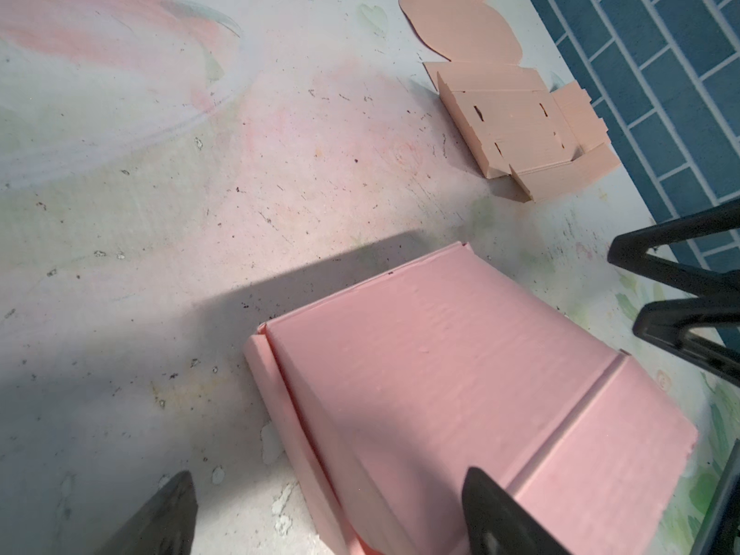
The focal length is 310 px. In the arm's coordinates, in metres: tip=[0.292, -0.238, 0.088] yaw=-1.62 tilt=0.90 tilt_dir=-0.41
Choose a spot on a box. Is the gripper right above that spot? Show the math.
Box: at (447, 375)
Where the gripper would land: (258, 460)
Gap right in the picture ≈ 0.060 m
Gap up in the picture ≈ 0.034 m
Picture right, in the arm's axes = (cos(yaw), sin(yaw)) = (cos(-1.62), sin(-1.62)) = (-0.049, -0.999)
Picture up, in the arm's axes = (-sin(yaw), cos(yaw)) = (0.999, -0.049)
Move = gap right * picture right + gap up * picture up = 0.060 * (-0.049, -0.999) + 0.034 * (0.999, -0.049) = (0.031, -0.062) m
Target = tip + move = (0.292, -0.238) + (0.031, -0.062) = (0.323, -0.300) m
Length of the move = sqrt(0.031^2 + (-0.062)^2) = 0.069 m
Lined up (within 0.02 m)? 0.069 >= 0.02, so no
